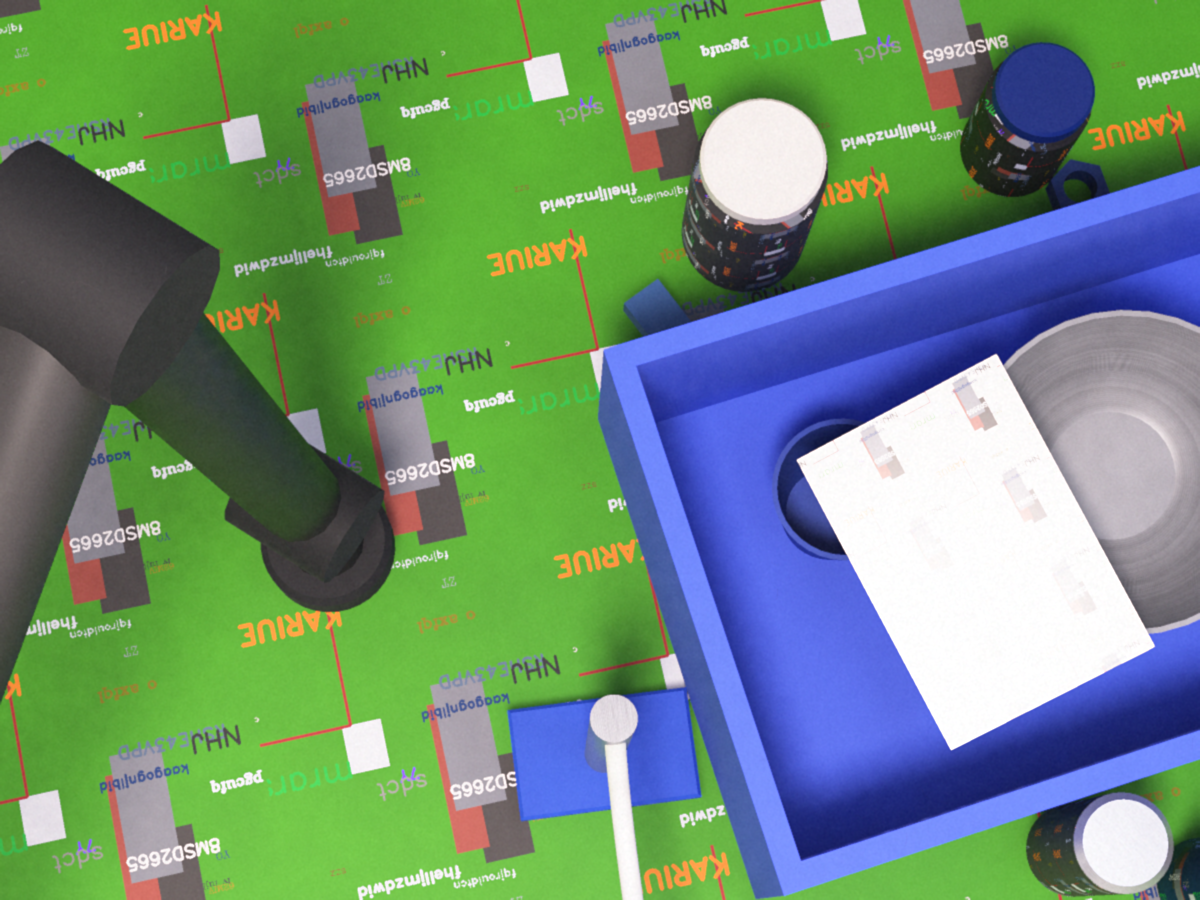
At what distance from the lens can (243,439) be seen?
921 millimetres

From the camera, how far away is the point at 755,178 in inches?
49.68

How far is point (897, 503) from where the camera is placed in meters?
1.232

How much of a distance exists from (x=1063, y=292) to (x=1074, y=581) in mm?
239

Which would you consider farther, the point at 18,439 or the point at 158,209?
the point at 158,209

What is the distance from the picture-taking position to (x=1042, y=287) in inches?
53.33

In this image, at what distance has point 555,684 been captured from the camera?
1349mm

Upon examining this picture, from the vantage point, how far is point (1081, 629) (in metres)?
1.219

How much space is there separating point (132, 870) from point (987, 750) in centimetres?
50.4

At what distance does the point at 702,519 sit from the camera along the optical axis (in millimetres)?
1368

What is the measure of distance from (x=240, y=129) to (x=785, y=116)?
357 millimetres

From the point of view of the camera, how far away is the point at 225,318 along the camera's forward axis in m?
1.391

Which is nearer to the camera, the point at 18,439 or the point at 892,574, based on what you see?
the point at 18,439

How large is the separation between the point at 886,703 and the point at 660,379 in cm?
24.6

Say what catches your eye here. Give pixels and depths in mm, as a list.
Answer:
- jar [753,194]: 1260 mm
- can [1100,846]: 1203 mm

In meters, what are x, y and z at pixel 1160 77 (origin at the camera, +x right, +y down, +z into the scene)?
(0.352, -0.234, 1.434)

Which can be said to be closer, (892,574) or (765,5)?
(892,574)

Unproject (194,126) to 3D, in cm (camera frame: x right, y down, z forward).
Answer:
(-25.1, -20.1, 141.6)
